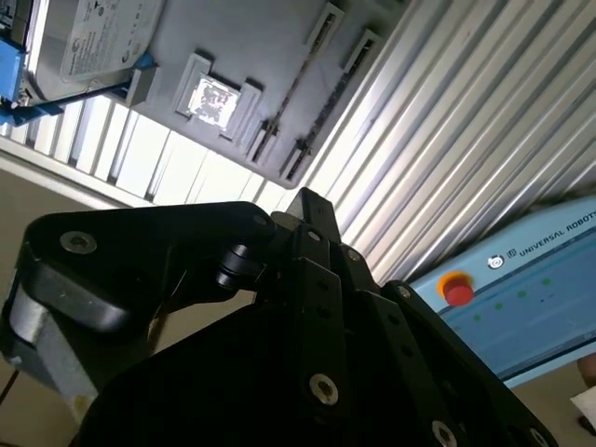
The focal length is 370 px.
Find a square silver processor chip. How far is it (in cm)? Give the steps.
Position in the image: (214, 100)
Endpoints: (192, 92), (232, 112)
Size in the image = sqrt((232 - 192)^2 + (112 - 92)^2) = 45 px
Real size ≈ 3.7 cm
Depth = focal length * real size / size in the image = 370 * 3.7 / 45 = 30.4 cm
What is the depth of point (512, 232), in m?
0.370
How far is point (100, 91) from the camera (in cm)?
26.5
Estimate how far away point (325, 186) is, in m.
0.379
